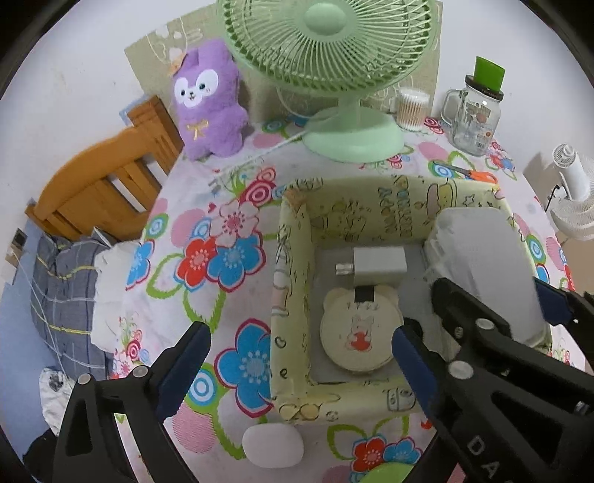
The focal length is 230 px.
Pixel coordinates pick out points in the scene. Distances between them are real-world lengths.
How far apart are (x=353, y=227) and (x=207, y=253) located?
0.18 m

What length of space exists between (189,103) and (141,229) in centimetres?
55.9

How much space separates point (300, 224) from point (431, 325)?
0.507ft

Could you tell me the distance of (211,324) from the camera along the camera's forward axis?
0.742 feet

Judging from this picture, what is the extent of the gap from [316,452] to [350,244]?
207 millimetres

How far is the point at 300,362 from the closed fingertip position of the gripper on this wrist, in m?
0.03

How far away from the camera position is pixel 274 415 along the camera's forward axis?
0.17 m

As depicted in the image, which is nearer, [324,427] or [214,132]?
[324,427]

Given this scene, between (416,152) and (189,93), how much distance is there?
0.39 meters

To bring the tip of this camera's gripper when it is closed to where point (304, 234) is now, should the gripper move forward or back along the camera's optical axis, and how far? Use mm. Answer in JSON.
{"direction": "forward", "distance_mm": 52}

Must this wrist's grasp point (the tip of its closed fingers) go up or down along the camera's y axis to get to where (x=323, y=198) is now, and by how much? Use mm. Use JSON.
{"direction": "up", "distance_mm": 83}

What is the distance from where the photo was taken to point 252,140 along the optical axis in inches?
14.85

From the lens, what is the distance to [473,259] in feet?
0.28

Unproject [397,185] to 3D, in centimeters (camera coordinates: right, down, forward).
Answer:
(7.6, -5.7, 15.9)

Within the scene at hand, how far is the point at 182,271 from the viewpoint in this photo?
0.864 feet

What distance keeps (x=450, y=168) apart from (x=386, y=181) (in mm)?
232

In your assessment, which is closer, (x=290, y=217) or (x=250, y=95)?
(x=290, y=217)

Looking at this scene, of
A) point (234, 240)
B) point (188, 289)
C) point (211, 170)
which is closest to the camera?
point (188, 289)

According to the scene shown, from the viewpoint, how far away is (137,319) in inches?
9.42

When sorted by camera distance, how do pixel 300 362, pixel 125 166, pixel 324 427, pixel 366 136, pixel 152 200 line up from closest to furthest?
pixel 300 362, pixel 324 427, pixel 366 136, pixel 125 166, pixel 152 200

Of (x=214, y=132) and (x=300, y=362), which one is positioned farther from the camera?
(x=214, y=132)

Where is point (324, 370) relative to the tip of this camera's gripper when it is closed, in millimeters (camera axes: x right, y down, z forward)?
(22, 63, 53)

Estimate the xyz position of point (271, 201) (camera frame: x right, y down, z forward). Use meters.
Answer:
(-0.037, -0.077, 0.294)

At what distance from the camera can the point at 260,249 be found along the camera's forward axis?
261 mm

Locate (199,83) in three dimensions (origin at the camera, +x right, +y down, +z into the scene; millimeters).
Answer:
(-161, -285, 259)

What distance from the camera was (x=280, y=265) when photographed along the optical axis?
0.439 feet

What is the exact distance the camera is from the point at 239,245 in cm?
26.9
